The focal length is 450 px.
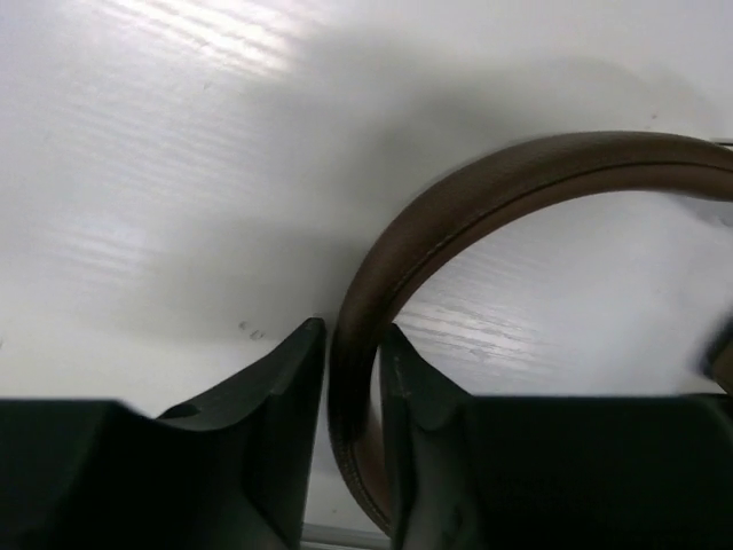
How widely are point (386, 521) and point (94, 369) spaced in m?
0.111

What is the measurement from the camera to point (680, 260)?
0.512 ft

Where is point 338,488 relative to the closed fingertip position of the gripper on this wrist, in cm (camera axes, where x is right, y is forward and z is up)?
(-0.5, 2.9, -6.7)

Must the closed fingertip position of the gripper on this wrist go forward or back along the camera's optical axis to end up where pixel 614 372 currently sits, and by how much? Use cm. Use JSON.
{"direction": "forward", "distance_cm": 2.2}

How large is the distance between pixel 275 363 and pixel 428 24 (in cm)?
9.7

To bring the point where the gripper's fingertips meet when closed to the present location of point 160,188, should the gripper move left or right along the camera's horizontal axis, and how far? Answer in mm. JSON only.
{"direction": "left", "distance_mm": 52}

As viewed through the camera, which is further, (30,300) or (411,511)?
(30,300)

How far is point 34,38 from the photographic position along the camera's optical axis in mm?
111

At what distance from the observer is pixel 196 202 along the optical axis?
130mm

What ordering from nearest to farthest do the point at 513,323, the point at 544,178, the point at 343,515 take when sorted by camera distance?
1. the point at 544,178
2. the point at 513,323
3. the point at 343,515

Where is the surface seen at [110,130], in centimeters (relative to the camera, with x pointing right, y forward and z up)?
(-6.9, 12.0, 4.0)

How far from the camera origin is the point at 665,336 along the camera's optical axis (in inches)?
6.61

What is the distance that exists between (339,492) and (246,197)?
121mm

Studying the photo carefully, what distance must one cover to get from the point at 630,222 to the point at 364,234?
89 millimetres

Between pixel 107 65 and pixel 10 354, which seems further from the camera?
pixel 10 354

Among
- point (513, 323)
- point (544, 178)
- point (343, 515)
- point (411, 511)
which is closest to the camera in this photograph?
point (411, 511)

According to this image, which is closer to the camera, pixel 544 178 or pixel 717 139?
pixel 544 178

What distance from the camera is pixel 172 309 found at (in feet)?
0.464

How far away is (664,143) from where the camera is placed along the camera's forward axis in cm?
11.0

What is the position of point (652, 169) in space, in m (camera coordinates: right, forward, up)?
(0.071, 0.110, 0.027)

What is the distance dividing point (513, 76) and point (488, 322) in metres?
0.079

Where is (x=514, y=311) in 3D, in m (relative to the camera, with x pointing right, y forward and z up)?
(0.052, 0.156, -0.011)

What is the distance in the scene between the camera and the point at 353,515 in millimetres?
185

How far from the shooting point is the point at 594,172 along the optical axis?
10.9 cm

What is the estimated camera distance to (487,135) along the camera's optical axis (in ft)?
0.434

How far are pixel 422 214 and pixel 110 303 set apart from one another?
0.099 meters

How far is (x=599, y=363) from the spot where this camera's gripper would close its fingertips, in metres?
0.097
